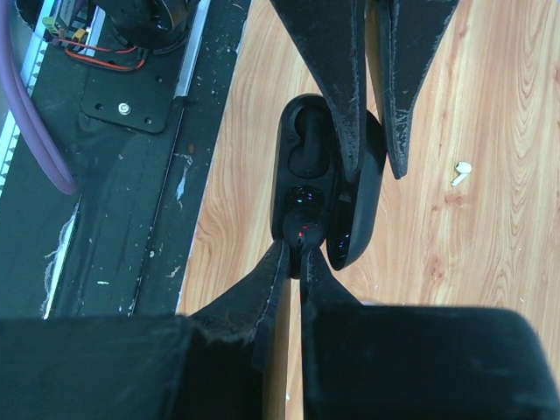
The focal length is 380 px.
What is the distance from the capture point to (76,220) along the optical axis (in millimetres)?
334

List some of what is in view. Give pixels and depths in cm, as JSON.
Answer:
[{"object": "open charging case", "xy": [299, 149], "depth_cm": 14.3}, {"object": "black earbud", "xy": [304, 233], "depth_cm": 13.8}]

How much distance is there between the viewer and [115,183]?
0.34 m

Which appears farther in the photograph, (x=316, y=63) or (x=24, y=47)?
(x=24, y=47)

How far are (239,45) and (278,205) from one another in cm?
29.2

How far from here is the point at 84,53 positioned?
13.35 inches

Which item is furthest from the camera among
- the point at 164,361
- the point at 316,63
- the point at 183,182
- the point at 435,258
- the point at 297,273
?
the point at 435,258

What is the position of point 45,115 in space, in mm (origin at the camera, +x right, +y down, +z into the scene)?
(-196, -79, 329)

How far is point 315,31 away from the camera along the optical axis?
8.1 centimetres

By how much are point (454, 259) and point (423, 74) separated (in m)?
0.39

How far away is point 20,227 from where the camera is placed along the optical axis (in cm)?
32.2

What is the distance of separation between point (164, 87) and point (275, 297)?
310 mm

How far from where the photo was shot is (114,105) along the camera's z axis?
341 mm

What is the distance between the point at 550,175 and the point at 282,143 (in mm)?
492

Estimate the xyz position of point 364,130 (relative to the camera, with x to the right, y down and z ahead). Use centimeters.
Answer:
(2.6, -2.4, 11.2)

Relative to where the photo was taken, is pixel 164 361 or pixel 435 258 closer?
pixel 164 361

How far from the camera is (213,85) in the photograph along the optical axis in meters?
0.39

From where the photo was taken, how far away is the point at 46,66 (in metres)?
0.33
